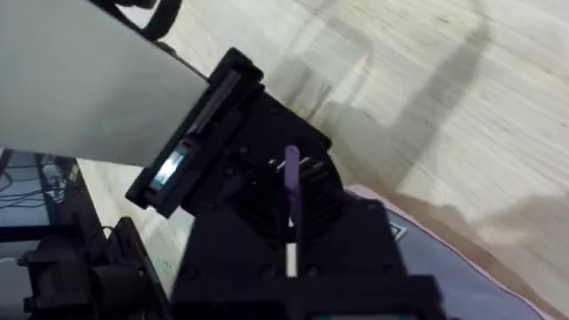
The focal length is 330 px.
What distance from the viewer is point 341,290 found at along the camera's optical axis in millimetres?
99

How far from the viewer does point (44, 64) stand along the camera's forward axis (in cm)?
10.2

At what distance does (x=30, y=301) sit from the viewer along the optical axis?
1.005ft

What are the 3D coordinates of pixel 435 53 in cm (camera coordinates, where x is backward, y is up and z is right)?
(-27.1, 8.5, 12.2)

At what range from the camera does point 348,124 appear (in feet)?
1.00

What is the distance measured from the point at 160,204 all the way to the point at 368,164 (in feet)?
0.59

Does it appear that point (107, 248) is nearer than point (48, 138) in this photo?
No

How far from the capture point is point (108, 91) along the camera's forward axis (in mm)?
124

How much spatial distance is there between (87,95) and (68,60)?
15 millimetres

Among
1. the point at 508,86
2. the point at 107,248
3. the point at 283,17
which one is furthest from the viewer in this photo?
the point at 107,248

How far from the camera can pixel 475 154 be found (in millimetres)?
244

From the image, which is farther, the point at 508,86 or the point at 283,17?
the point at 283,17

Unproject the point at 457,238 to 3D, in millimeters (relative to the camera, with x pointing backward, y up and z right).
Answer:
(-243, -62, 126)

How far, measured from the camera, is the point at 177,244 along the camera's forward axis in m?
0.42

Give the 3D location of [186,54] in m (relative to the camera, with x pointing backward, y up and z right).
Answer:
(-0.464, 0.144, -0.146)

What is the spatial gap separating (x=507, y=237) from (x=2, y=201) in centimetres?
269.7

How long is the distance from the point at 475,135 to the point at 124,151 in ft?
0.78

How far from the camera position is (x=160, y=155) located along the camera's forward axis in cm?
17.3

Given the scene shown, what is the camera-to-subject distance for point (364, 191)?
0.907 feet

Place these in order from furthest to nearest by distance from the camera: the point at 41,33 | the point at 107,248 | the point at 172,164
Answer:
the point at 107,248, the point at 172,164, the point at 41,33

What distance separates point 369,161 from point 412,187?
0.142 ft
